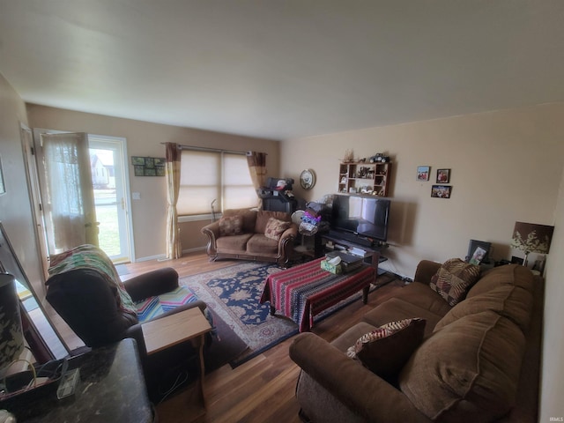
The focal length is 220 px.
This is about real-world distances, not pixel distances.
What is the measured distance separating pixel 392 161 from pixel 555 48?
2147 millimetres

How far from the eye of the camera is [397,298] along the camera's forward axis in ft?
6.79

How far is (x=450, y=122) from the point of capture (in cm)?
279

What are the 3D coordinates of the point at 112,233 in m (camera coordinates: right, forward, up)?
(-2.86, 3.76, -0.36)

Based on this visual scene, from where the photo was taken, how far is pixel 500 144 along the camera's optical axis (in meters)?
2.47

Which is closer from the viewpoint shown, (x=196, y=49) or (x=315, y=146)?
(x=196, y=49)

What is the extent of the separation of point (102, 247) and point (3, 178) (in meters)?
2.48

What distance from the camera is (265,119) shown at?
10.6 feet

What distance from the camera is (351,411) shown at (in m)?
1.07

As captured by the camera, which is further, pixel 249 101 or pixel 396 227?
pixel 396 227

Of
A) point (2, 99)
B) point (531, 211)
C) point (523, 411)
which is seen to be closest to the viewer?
point (523, 411)

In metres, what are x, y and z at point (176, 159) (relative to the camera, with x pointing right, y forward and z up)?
(-1.83, 3.88, 0.90)

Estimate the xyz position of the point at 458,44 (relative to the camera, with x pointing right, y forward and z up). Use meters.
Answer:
(1.01, 1.28, 0.96)

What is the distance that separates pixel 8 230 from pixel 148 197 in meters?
2.24

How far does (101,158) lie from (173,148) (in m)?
1.03

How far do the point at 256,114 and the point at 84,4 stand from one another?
2015mm

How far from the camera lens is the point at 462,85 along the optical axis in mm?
1849

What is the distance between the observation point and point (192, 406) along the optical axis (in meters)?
1.48

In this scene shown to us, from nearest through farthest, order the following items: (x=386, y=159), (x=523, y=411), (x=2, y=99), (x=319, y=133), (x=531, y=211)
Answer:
(x=523, y=411) < (x=2, y=99) < (x=531, y=211) < (x=386, y=159) < (x=319, y=133)

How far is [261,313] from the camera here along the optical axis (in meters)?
2.46

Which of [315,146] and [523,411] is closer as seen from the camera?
[523,411]

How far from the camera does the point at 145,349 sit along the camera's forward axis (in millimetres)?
1283

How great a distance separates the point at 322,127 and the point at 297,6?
2.75 metres
